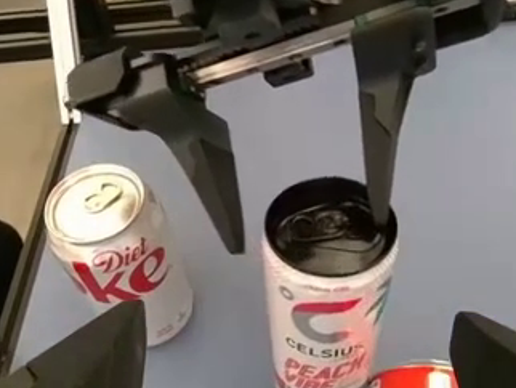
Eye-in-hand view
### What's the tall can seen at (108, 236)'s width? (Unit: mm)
around 61mm

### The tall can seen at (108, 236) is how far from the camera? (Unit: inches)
around 10.7in

